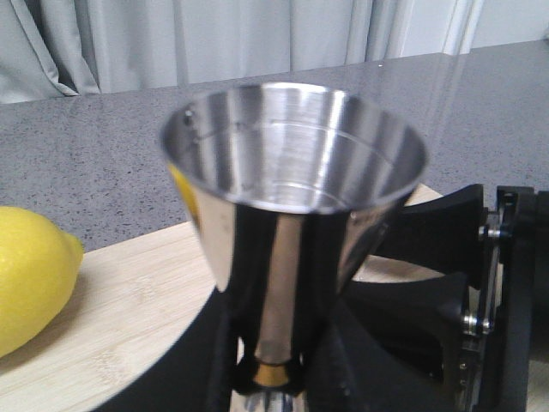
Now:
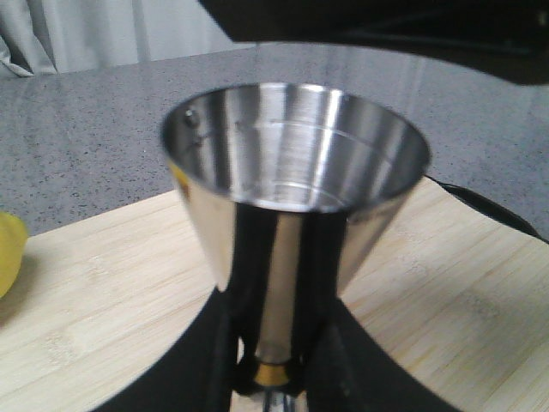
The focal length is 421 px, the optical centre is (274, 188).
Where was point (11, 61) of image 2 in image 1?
[59, 81]
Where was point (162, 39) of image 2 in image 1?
[200, 63]
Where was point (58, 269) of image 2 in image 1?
[107, 288]
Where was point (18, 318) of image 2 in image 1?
[70, 336]
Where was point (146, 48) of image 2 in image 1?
[184, 71]
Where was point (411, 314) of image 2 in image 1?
hidden
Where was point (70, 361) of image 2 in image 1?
[120, 382]
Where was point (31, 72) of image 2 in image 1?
[76, 92]
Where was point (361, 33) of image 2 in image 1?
moved
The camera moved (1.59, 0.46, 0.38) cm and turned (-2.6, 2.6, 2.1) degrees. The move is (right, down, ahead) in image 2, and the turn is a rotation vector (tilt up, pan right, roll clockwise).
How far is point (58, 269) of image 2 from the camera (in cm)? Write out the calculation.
Same point in image 1: (107, 288)
Lens distortion: small
With the camera's turn undone = (107, 288) rotated by (2.6, -2.6, -2.1) degrees = (90, 276)
Disparity in x = 90 - 58 = 32 px
Pixels from centre = 90 - 274 = -184 px
Depth = (focal length * move right - pixels from centre * move ahead) / disparity = (421 * 1.59 - (-184) * 0.38) / 32 = (669.39 - (-69.92)) / 32 = 739.31 / 32 = 23.1 cm
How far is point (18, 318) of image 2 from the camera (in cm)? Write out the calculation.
Same point in image 1: (70, 336)
Lens distortion: small
With the camera's turn undone = (70, 336) rotated by (2.6, -2.6, -2.1) degrees = (55, 326)
Disparity in x = 55 - 18 = 37 px
Pixels from centre = 55 - 274 = -219 px
Depth = (focal length * move right - pixels from centre * move ahead) / disparity = (421 * 1.59 - (-219) * 0.38) / 37 = (669.39 - (-83.22)) / 37 = 752.61 / 37 = 20.3 cm
